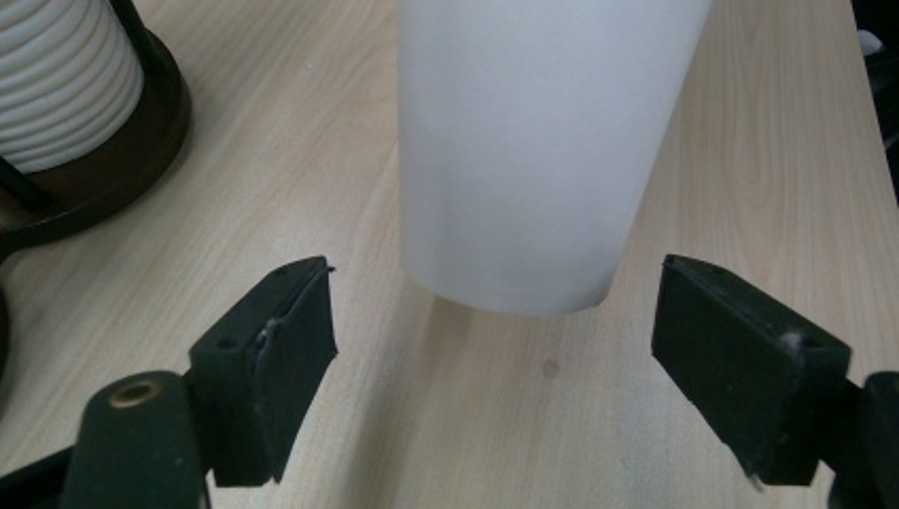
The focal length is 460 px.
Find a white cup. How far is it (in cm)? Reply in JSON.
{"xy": [541, 79], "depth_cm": 8.0}
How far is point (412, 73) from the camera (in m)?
0.09
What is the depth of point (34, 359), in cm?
13.5
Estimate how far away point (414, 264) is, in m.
0.11
